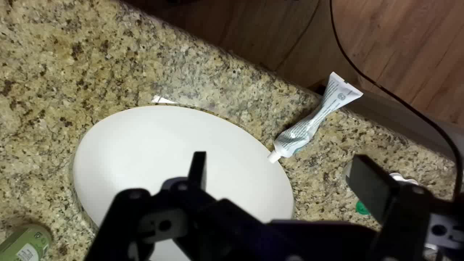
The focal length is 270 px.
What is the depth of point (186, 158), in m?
0.46
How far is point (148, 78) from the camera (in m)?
0.41
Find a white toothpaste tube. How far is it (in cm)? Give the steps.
Pixel: (308, 124)
Edges: (269, 161), (347, 83)
Apparent span = sqrt((347 - 269)^2 + (161 - 83)^2) = 110 px
Actual span: about 16.9 cm
Depth = focal length * actual span / apparent span = 270 * 16.9 / 110 = 41.5 cm
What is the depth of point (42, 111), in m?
0.43
